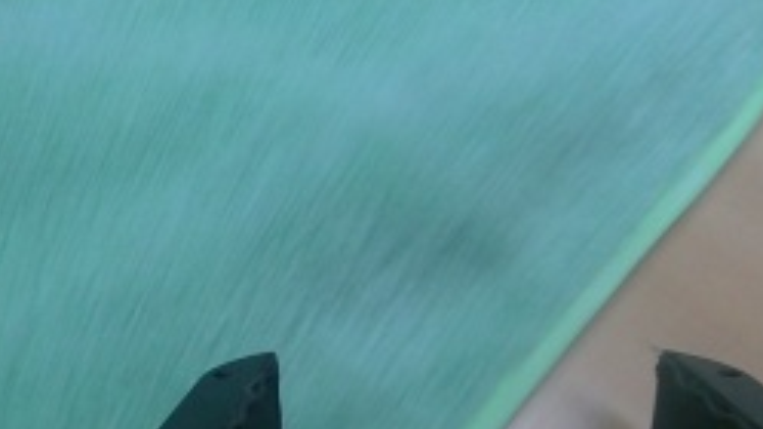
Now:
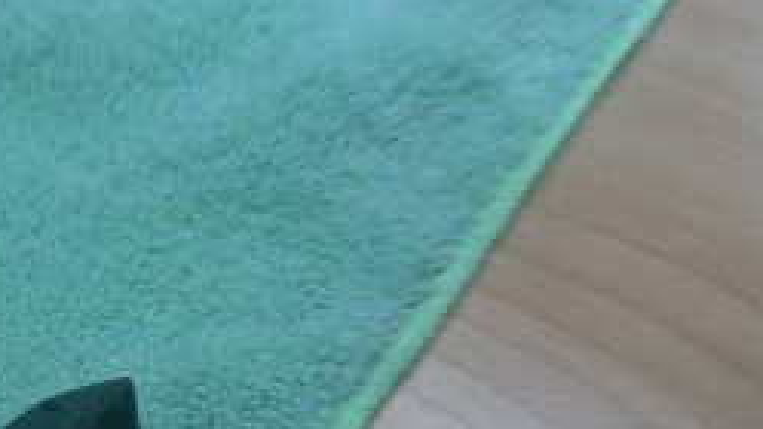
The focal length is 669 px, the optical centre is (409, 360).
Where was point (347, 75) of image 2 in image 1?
[332, 191]
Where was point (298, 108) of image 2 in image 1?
[268, 234]
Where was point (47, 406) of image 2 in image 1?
on the gripper
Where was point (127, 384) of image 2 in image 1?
on the gripper
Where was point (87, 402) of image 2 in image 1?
on the gripper
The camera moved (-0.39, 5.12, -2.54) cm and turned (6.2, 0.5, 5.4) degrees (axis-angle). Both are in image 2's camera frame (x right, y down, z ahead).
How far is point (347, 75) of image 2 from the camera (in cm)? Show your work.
Same point in image 1: (332, 191)
Lens distortion: small
With the camera's turn undone = (332, 191) rotated by (-6.2, -0.5, -5.4) degrees = (316, 274)
Disparity in y = 274 - 75 = 199 px
Pixels from centre = 274 - 360 = -86 px
Depth = (focal length * move down - pixels from centre * move ahead) / disparity = (669 * 5.12 - (-86) * (-2.54)) / 199 = (3425.28 - 218.44) / 199 = 3206.84 / 199 = 16.1 cm
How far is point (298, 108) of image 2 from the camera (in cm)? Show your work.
Same point in image 1: (268, 234)
Lens distortion: small
With the camera's turn undone = (268, 234) rotated by (-6.2, -0.5, -5.4) degrees = (256, 321)
Disparity in y = 321 - 108 = 213 px
Pixels from centre = 321 - 360 = -39 px
Depth = (focal length * move down - pixels from centre * move ahead) / disparity = (669 * 5.12 - (-39) * (-2.54)) / 213 = (3425.28 - 99.06) / 213 = 3326.22 / 213 = 15.6 cm
